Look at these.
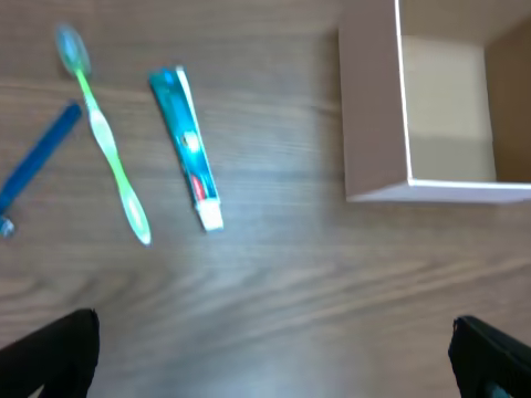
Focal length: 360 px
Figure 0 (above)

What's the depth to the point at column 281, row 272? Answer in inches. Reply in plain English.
It's 12.7 inches away.
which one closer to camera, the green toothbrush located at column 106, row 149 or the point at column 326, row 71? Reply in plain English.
Going with the green toothbrush located at column 106, row 149.
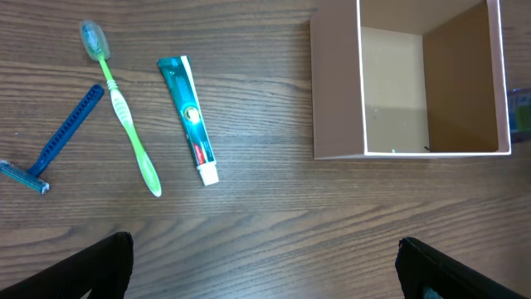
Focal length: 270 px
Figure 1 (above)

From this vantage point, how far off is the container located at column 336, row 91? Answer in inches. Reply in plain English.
About 10.9 inches.
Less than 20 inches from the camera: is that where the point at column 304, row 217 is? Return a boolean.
True
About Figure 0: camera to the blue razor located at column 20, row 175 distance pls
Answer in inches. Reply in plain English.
About 11.1 inches.
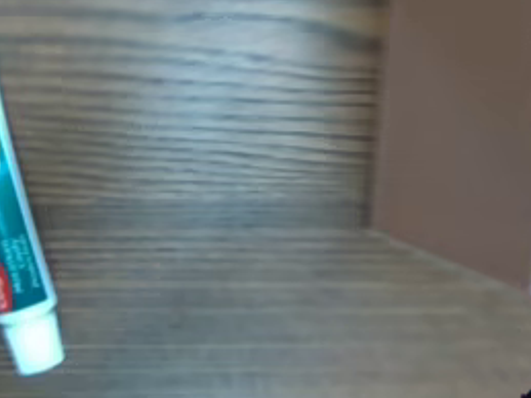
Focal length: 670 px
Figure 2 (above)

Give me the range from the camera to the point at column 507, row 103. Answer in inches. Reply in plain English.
The depth is 6.9 inches.
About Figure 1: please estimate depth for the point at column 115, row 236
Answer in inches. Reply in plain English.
3.4 inches, roughly.
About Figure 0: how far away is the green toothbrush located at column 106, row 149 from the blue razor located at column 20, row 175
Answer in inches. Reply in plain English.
Around 2.6 inches.
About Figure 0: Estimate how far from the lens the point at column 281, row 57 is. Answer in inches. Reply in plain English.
Approximately 13.8 inches.
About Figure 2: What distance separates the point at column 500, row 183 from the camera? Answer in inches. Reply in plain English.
6.9 inches from the camera.
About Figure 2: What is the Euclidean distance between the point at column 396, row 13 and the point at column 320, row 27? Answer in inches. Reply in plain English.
~1.1 inches
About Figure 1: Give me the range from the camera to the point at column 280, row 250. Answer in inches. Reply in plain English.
The depth is 12.5 inches.
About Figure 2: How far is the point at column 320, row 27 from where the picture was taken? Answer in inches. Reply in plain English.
9.6 inches, roughly.
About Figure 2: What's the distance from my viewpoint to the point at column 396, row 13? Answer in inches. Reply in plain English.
About 9.6 inches from the camera.
